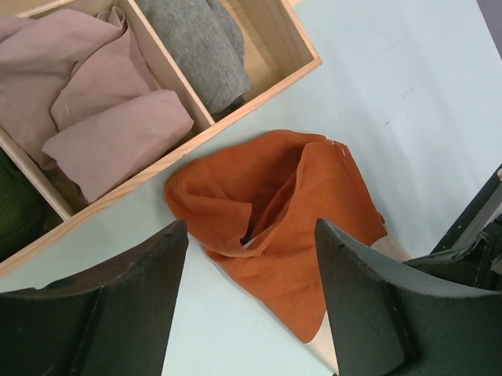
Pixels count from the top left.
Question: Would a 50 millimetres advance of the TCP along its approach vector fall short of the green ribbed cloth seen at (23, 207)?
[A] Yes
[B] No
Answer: B

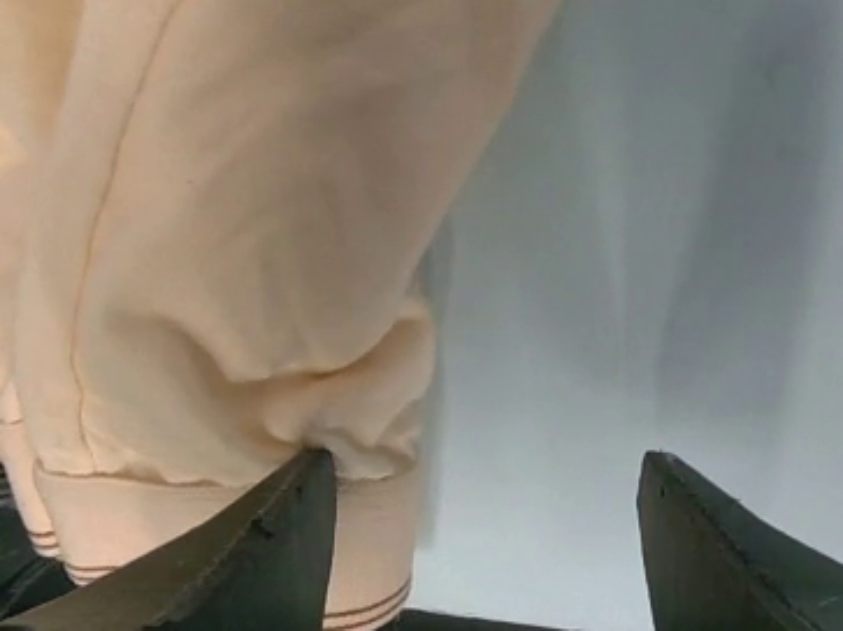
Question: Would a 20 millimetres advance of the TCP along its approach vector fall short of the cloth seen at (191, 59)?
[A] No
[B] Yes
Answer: B

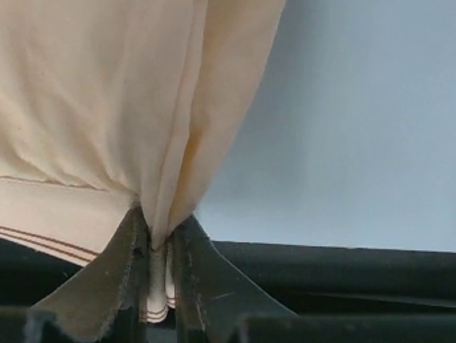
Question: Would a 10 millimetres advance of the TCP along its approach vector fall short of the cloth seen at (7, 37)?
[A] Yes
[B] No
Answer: A

